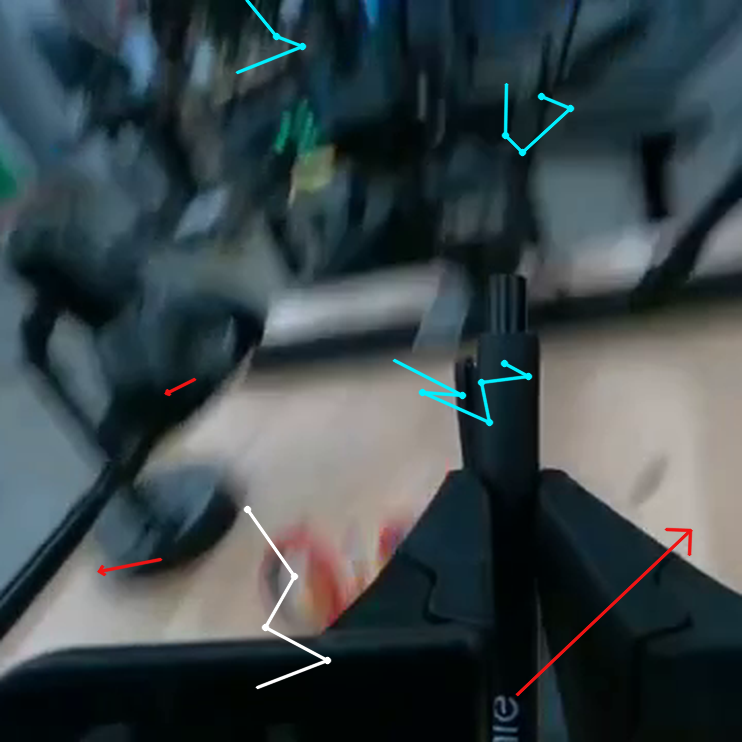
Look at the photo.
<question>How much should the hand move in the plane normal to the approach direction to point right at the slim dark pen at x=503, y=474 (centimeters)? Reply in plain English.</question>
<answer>0.2 centimeters left and 0.8 centimeters up to line up with the slim dark pen at x=503, y=474.</answer>
